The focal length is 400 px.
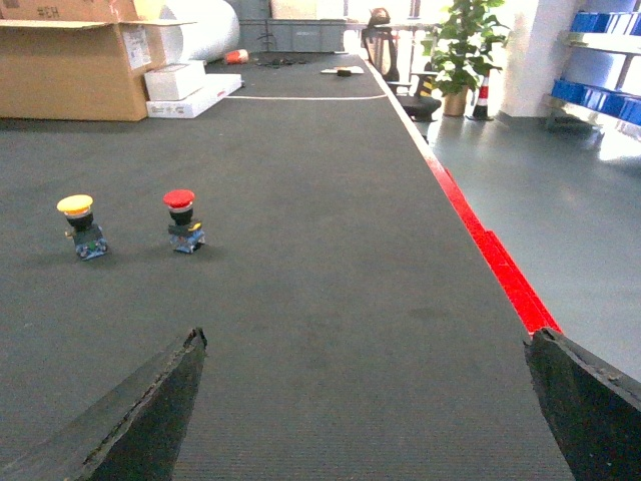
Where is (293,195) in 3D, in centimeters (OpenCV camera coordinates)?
(-5.9, -9.6, 71.9)

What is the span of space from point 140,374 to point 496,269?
51.5 cm

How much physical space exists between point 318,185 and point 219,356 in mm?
444

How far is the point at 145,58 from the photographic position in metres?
1.153

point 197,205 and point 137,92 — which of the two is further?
point 137,92

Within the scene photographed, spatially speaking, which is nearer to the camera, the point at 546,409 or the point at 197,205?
the point at 546,409

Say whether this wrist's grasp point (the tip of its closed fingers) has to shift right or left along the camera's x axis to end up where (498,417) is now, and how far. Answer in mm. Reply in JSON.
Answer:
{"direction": "right", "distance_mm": 133}

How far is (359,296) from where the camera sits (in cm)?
46.7

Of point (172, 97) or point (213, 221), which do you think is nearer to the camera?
point (213, 221)

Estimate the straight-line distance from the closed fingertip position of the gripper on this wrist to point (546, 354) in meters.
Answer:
0.042

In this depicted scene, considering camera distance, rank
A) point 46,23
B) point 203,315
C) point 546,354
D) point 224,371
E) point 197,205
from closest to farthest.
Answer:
point 546,354 → point 224,371 → point 203,315 → point 197,205 → point 46,23

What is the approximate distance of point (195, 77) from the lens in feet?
4.263

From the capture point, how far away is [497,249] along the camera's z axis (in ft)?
1.867

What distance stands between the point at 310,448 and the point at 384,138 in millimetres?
852

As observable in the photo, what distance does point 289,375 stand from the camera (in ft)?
1.202

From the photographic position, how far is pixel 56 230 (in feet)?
1.932

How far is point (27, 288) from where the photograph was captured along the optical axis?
473 mm

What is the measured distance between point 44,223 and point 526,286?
689mm

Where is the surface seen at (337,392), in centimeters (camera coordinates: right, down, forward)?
(0.9, 12.5, 35.1)

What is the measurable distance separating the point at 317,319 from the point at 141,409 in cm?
36.2

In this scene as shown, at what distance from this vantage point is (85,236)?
509mm

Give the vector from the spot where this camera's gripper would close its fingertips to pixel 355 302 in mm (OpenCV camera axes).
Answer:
(23, 37, 356)

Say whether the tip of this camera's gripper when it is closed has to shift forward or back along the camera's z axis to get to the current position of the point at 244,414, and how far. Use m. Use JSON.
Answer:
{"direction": "forward", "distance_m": 0.230}

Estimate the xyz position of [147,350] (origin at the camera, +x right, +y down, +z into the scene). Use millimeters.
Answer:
(-175, 98, 390)

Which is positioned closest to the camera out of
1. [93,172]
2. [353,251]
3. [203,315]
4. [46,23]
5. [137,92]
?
[203,315]

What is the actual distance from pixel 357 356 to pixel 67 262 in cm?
39.8

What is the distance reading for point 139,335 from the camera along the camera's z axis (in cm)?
40.8
